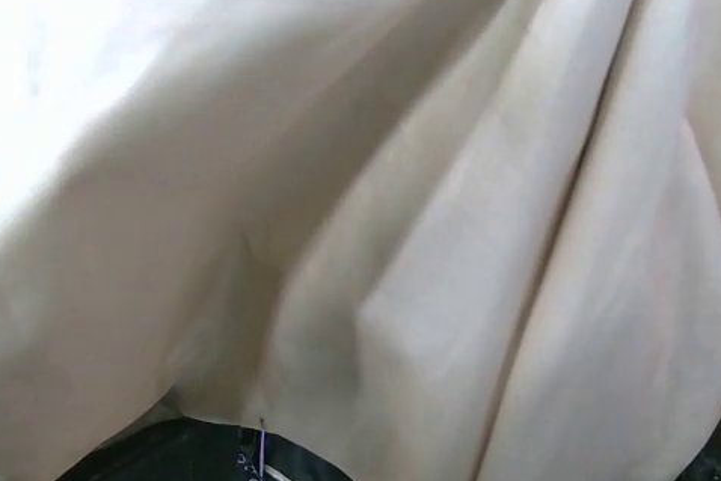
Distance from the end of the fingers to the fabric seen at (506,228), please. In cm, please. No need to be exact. roughly 7 cm
